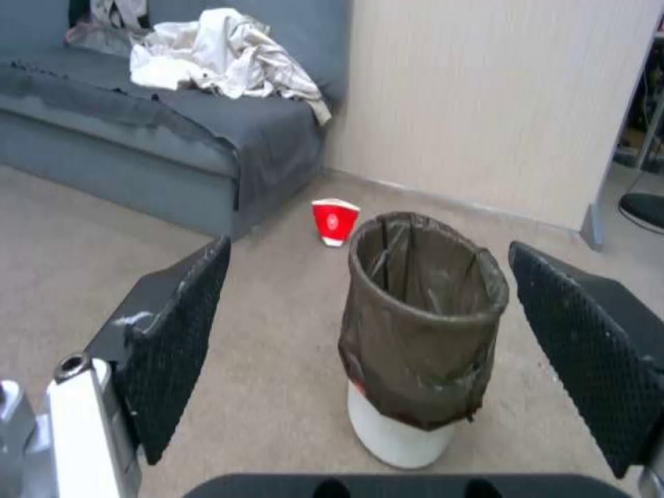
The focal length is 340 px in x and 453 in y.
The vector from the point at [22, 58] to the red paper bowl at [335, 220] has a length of 47.7 inches.
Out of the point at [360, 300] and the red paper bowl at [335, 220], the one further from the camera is the red paper bowl at [335, 220].
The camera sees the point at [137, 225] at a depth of 41.9 inches.
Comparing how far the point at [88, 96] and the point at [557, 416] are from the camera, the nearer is the point at [557, 416].
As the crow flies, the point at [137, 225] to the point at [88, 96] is 13.1 inches.
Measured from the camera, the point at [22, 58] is 48.0 inches away.
